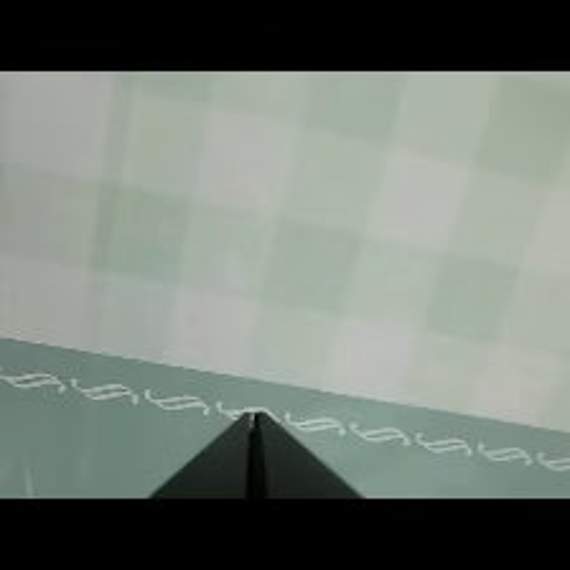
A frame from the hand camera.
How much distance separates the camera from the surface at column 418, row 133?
About 26.2 cm
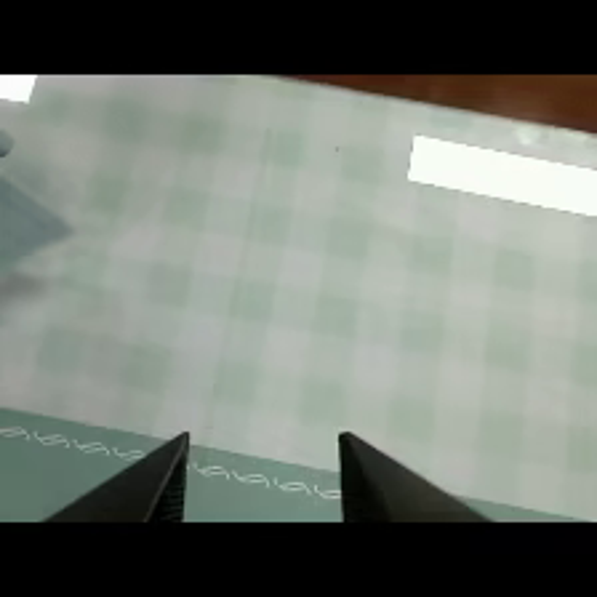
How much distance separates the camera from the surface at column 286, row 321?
About 56.3 cm
